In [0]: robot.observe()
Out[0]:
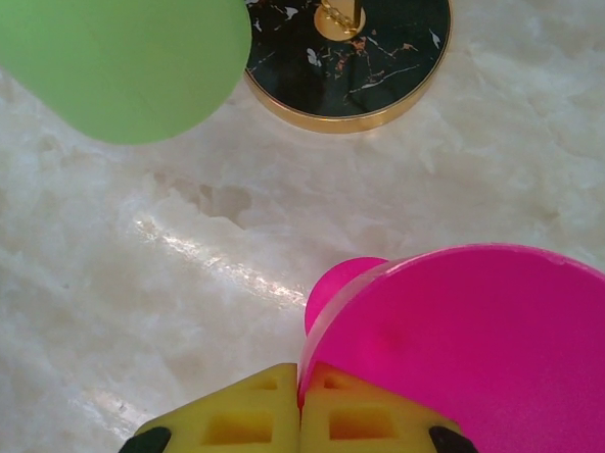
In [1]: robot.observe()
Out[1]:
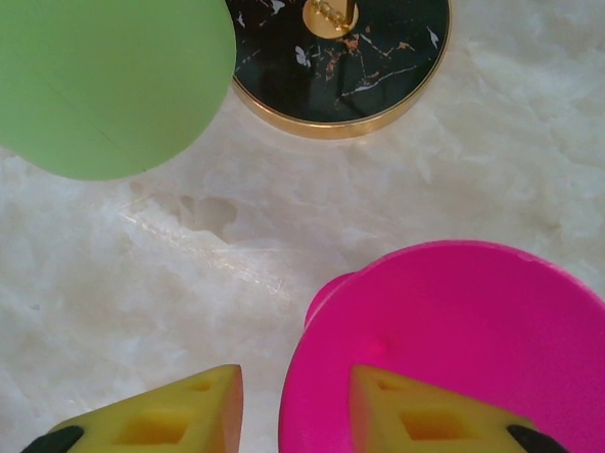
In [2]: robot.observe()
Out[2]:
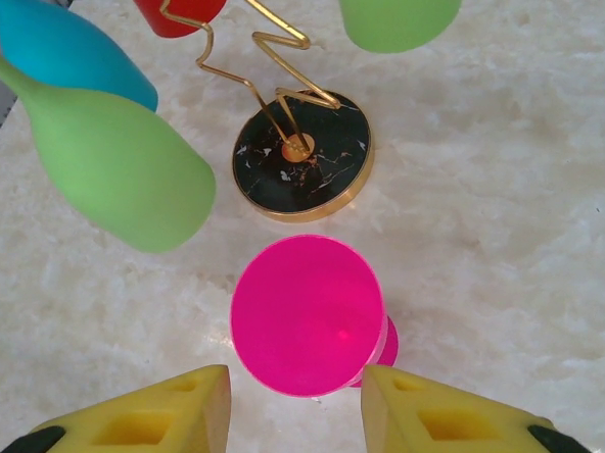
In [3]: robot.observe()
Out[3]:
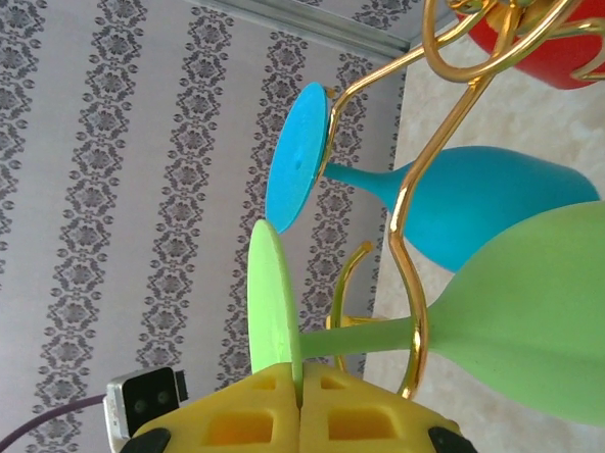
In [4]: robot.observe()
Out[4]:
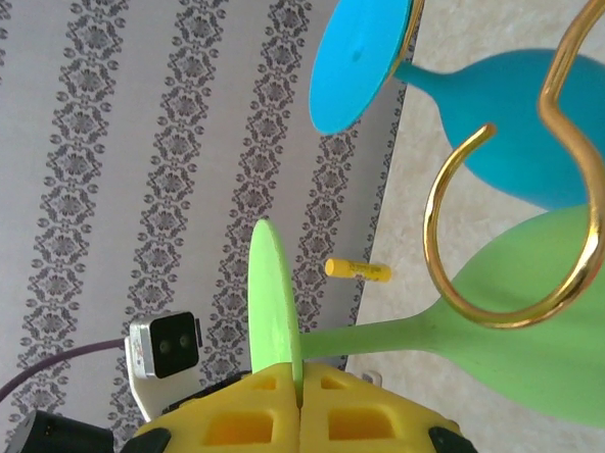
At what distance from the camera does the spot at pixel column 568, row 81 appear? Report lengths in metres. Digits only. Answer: 0.190
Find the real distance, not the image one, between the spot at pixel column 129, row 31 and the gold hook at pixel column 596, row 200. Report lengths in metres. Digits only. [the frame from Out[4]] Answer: 0.642
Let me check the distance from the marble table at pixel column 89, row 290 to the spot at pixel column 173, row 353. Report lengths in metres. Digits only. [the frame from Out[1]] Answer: 0.070
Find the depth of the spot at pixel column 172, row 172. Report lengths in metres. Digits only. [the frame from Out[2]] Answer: 0.240
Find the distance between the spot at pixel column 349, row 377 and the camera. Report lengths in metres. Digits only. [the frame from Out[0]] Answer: 0.081
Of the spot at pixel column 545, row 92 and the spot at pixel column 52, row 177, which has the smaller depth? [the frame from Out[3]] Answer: spot at pixel column 545, row 92
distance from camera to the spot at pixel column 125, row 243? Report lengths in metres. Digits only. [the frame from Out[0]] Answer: 0.284
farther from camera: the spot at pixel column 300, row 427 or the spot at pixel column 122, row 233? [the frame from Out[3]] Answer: spot at pixel column 122, row 233
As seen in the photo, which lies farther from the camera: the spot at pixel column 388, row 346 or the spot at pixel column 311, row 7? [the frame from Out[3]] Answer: spot at pixel column 311, row 7
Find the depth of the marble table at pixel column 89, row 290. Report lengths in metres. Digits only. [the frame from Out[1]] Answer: 0.257
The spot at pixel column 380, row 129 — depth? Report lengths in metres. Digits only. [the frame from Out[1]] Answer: 0.268
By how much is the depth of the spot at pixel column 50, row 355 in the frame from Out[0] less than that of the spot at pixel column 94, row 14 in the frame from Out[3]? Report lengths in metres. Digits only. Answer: 0.334
